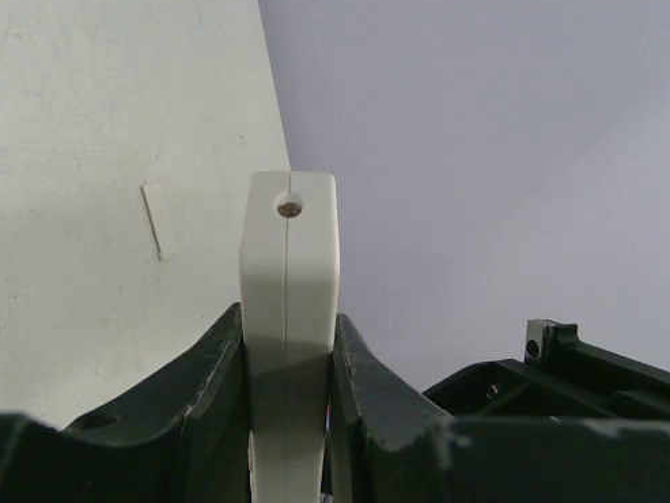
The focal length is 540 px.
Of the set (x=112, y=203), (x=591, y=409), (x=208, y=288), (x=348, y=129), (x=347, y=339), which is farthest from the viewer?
(x=348, y=129)

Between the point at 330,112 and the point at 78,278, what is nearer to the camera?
the point at 78,278

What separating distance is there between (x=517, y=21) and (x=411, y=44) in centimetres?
14.8

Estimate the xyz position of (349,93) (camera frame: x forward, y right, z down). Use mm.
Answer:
(817, 22, -240)

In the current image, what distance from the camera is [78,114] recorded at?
0.349m

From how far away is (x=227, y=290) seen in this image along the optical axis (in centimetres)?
53.3

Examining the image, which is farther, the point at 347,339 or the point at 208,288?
the point at 208,288

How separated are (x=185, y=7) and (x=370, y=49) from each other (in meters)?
0.337

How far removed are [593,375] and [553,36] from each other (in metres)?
0.690

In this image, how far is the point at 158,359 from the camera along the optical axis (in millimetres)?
395

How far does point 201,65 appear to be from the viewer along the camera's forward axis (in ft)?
1.834

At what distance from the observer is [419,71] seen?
0.793 metres

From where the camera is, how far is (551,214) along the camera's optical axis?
0.780 meters

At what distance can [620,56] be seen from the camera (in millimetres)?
737

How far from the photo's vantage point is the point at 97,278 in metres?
0.341

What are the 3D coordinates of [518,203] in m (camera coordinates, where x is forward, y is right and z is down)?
(0.787, 0.265, -0.070)

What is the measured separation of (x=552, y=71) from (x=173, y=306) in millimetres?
619

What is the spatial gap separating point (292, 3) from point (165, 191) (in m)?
0.505

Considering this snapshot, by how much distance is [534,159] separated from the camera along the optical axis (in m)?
0.775

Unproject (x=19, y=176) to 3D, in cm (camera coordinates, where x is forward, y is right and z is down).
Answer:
(29.0, -17.7, -4.2)

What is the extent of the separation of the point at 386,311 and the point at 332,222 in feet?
2.463

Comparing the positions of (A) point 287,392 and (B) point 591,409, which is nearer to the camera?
(A) point 287,392

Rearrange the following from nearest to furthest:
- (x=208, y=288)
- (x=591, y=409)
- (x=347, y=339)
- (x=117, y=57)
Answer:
(x=347, y=339) < (x=591, y=409) < (x=117, y=57) < (x=208, y=288)
